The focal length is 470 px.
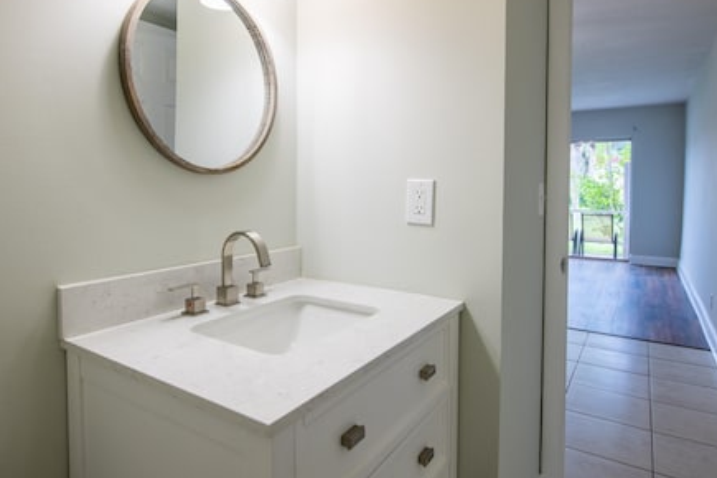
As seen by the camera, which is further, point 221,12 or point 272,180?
point 272,180

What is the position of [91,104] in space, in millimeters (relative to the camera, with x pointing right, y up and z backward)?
(-609, 306, -987)

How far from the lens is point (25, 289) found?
0.91 meters

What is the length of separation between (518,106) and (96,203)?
3.82ft

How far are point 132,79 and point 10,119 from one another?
0.28 metres

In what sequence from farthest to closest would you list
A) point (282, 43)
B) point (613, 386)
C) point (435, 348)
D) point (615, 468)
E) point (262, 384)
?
point (613, 386), point (615, 468), point (282, 43), point (435, 348), point (262, 384)

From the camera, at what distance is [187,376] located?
2.71 feet

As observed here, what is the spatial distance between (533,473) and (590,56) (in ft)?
12.3

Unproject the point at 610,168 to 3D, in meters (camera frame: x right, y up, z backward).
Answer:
(3.82, 1.11, -7.48)

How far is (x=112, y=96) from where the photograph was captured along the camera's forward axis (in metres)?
1.03

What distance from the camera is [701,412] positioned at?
2.70 meters

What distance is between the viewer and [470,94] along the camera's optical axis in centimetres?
127

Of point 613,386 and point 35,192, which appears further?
point 613,386

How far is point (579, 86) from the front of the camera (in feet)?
17.9

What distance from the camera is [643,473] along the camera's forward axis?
7.05ft

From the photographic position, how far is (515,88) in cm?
133

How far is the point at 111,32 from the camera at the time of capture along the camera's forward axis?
3.31 feet

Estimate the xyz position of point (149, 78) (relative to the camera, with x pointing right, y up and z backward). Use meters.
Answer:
(-0.52, 0.40, -1.09)

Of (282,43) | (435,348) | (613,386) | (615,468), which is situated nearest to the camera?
(435,348)

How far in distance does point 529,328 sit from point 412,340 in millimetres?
706

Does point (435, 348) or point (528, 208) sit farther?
point (528, 208)

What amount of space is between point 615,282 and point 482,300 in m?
5.25

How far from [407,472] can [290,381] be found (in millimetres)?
468
